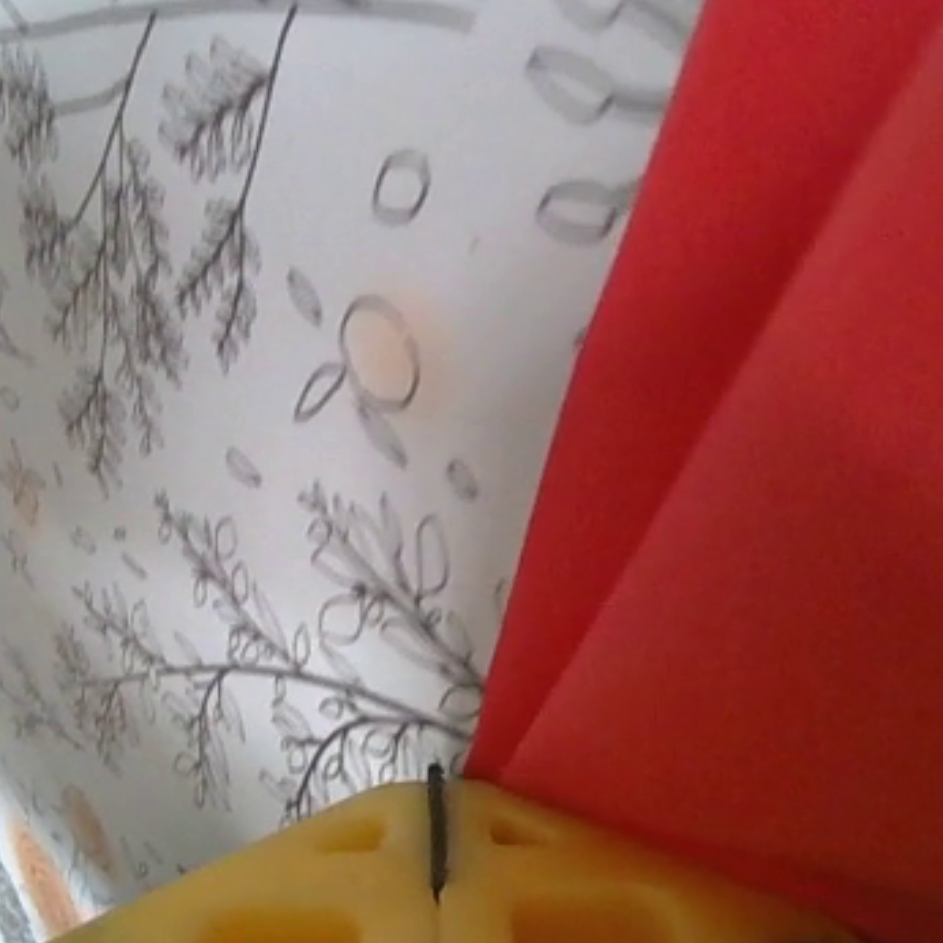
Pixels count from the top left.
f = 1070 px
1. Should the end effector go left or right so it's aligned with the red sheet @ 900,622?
I'd say right.
